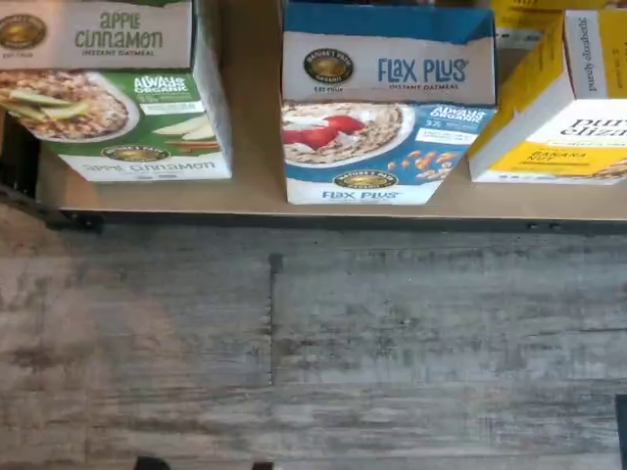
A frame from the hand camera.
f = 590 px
Tell me which of point (202,44) and point (71,143) is more distant from the lens.

Point (71,143), by depth.

In terms of distance to the camera, which is greater: point (501,58) or point (355,167)?

point (501,58)

How far is point (204,409) from where the picture was taken?

Roughly 57.8 cm from the viewpoint.

How far into the scene is point (527,198), counting from the camera?

The camera is 53.9 cm from point (527,198).

distance from camera to point (434,415)?

The camera is 58.2 cm from point (434,415).

Judging from the image, how far is point (204,409) from point (355,167)?

~29.8 cm

How far from point (434,415) is point (501,58)?

The distance is about 34.8 cm.

